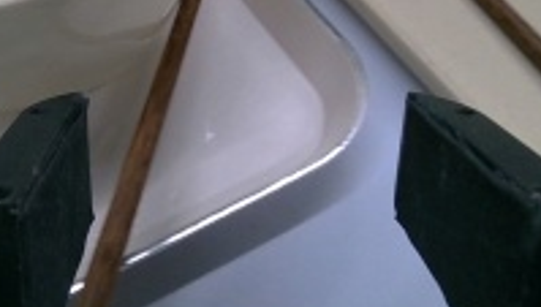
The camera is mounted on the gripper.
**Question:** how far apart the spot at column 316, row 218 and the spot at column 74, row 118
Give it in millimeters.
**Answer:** Estimated: 88 mm.

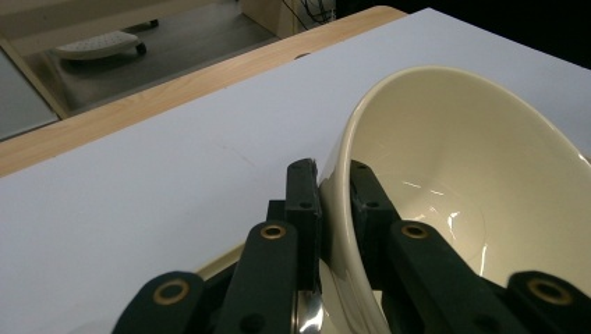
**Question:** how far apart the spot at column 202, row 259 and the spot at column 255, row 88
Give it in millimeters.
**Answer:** Estimated: 228 mm.

